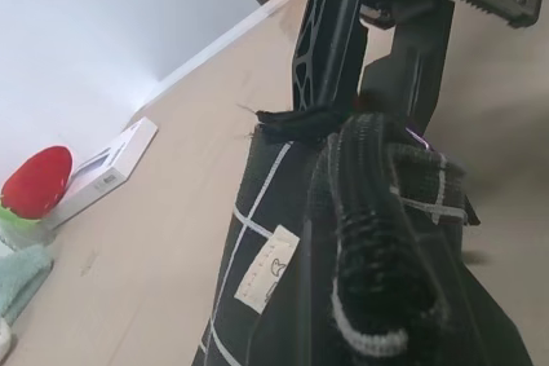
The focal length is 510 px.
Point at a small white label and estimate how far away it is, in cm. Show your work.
Location: (269, 265)
Edge pixels: (246, 304), (288, 230)
Size in the image = √((288 − 246)² + (304 − 230)²) = 85 px
Real size ≈ 2.1 cm
Depth = focal length × real size ÷ size in the image = 510 × 2.1 ÷ 85 = 12.6 cm
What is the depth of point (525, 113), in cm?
19.3
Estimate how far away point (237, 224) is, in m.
0.143
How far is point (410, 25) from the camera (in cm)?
16.5
